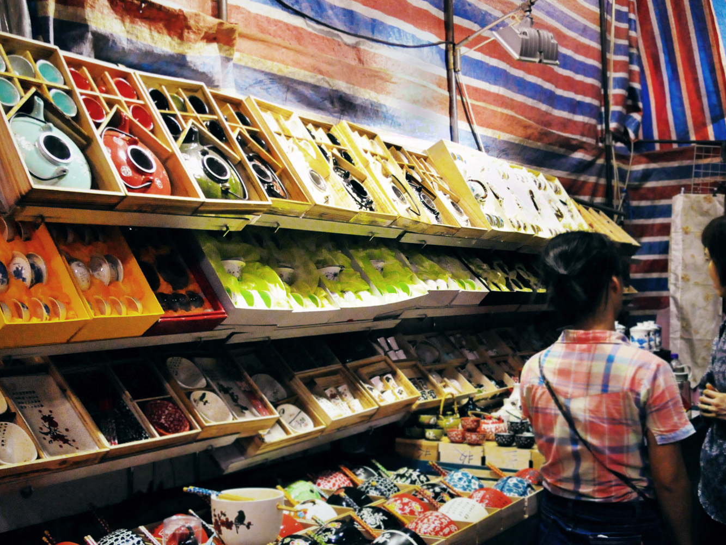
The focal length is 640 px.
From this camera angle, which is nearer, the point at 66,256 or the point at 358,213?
the point at 66,256

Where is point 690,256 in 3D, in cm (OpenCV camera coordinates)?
(277, -13, 547)

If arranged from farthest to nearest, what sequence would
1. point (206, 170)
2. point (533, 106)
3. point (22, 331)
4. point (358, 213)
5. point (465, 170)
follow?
1. point (533, 106)
2. point (465, 170)
3. point (358, 213)
4. point (206, 170)
5. point (22, 331)

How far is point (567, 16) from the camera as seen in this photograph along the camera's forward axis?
20.0 feet

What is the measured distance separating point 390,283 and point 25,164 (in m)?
1.69

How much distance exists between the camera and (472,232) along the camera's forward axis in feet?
10.9

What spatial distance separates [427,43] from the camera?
4.53 m

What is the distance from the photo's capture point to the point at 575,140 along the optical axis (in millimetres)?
6194

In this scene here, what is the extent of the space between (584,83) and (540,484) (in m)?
4.71

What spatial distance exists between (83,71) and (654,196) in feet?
19.7

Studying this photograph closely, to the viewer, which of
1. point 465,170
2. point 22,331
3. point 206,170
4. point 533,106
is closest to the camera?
point 22,331

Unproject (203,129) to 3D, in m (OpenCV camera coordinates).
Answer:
(-0.54, -0.48, 2.17)

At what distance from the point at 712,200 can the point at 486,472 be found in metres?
3.74

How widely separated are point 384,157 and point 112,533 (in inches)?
82.9

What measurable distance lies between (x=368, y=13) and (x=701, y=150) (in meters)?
4.04

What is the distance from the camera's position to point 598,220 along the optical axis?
5.18 meters

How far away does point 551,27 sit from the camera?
5.89 meters

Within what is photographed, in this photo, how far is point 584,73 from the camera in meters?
6.32

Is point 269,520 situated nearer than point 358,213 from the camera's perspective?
Yes

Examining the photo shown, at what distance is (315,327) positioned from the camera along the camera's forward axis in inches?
99.5

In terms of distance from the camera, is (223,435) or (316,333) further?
(316,333)

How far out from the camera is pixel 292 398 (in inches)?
102

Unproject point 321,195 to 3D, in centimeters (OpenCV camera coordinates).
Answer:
(-16, -30, 247)
